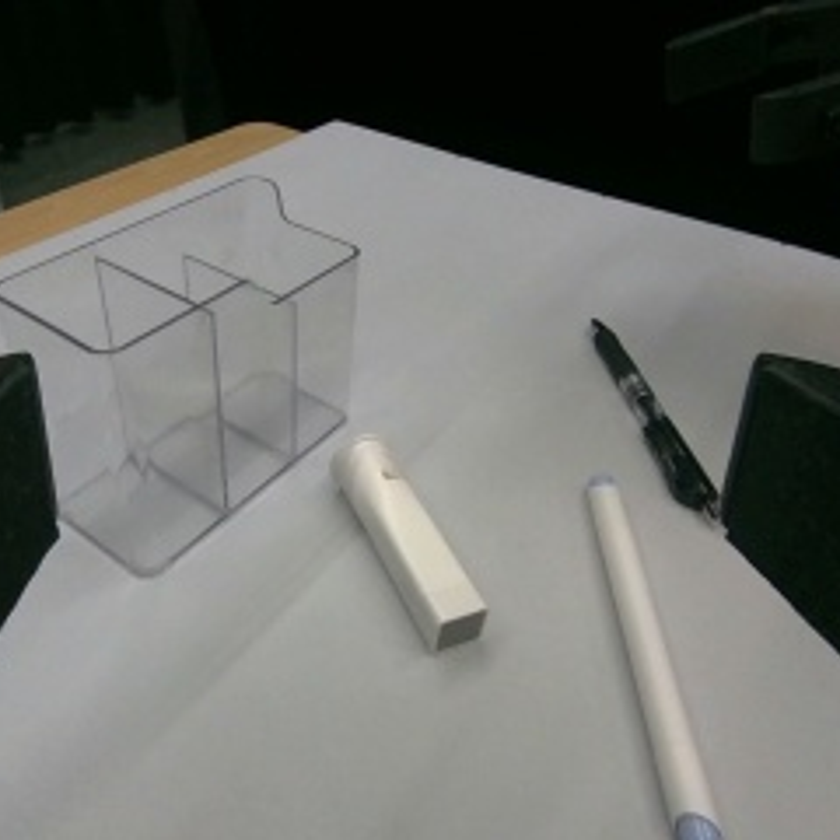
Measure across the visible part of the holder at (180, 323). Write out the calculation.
True size: about 11.5 cm
Edge pixels: (140, 220), (255, 491)
Apparent size = sqrt((255 - 140)^2 + (491 - 220)^2) = 294 px
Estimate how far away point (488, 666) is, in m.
0.26
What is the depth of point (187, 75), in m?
1.57
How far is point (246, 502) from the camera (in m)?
0.32
